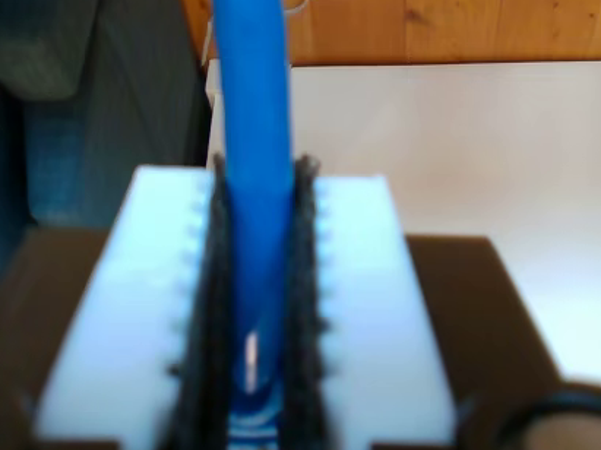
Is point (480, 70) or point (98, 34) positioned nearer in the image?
point (98, 34)

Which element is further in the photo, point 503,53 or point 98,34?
point 503,53

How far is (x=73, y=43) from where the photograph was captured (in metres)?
1.146

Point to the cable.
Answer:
[243,25]

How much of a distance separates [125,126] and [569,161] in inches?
39.95

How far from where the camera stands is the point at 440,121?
1994mm

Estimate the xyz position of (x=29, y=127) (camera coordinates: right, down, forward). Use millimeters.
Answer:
(-356, -128, 1166)

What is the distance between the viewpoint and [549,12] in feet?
6.480

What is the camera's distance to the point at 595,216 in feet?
6.078

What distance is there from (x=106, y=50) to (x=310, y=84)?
2.769ft

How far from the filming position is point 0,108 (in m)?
1.110

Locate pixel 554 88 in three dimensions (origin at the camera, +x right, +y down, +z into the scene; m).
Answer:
(0.576, -0.310, 2.029)

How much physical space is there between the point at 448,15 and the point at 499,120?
0.261 metres

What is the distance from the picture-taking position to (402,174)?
191.8 centimetres

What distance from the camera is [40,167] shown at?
1.148 m

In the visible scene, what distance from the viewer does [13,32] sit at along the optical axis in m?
1.041

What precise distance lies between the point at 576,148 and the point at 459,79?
12.00 inches
